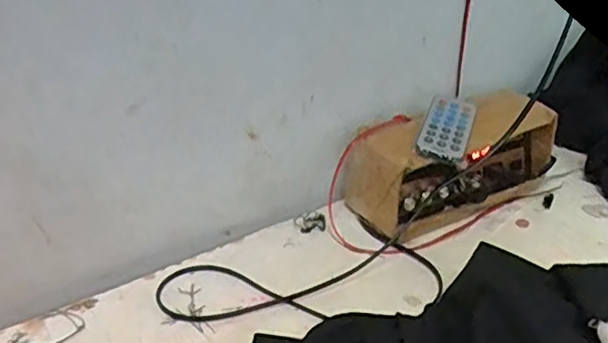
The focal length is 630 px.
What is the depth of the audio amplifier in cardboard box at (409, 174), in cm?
56.0
